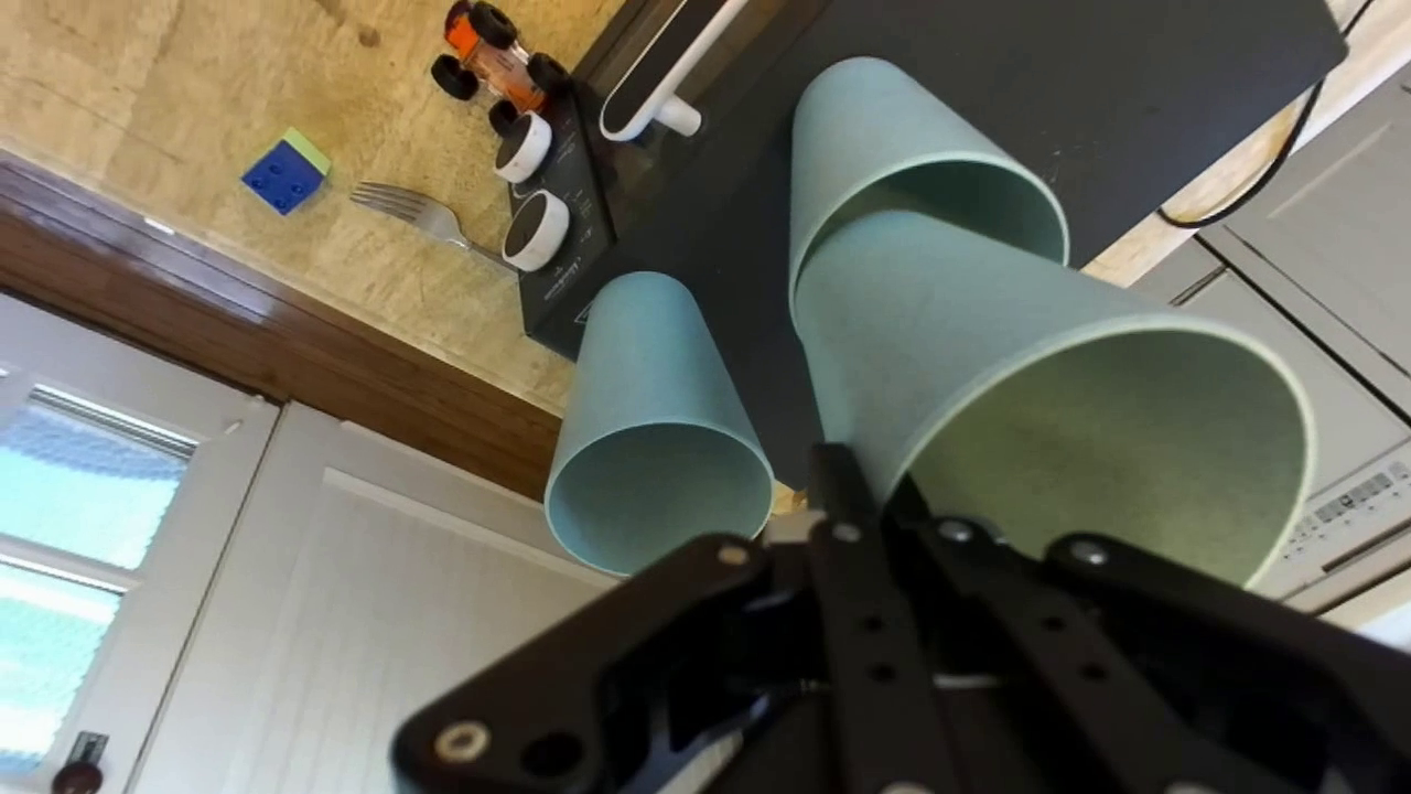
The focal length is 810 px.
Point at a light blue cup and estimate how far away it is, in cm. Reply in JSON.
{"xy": [658, 475], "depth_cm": 37.4}
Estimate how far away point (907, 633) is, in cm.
9.5
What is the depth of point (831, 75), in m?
0.329
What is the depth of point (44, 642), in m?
1.280
